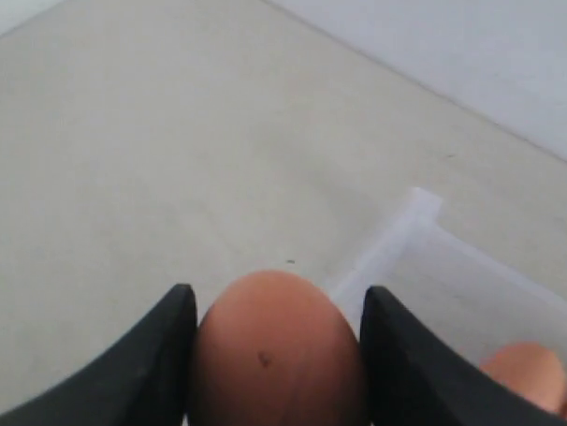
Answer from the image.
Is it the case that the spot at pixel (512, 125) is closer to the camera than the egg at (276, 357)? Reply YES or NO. NO.
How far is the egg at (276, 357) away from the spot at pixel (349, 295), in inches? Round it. 10 inches.
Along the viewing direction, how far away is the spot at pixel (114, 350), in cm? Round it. 9 centimetres.
